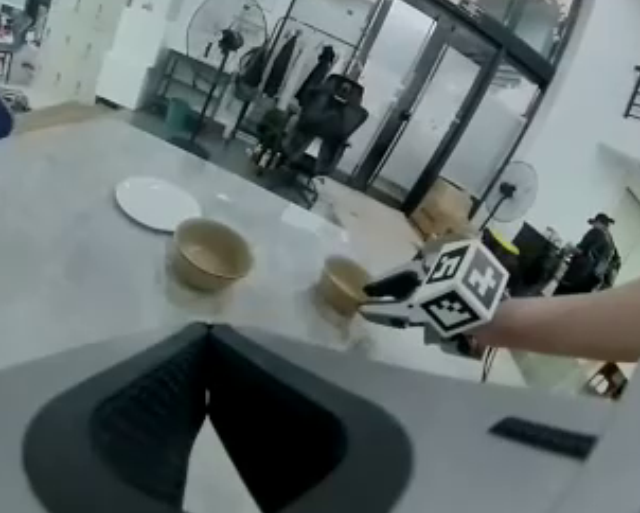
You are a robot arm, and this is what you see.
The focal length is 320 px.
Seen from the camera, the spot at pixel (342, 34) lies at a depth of 3.12 meters.
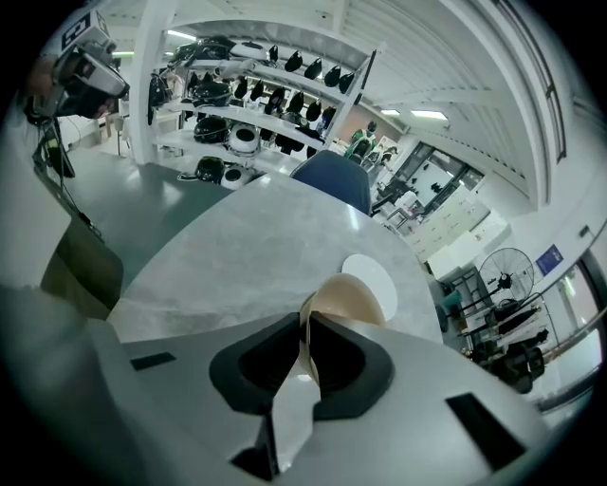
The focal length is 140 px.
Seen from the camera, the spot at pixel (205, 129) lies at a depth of 1.08 meters.
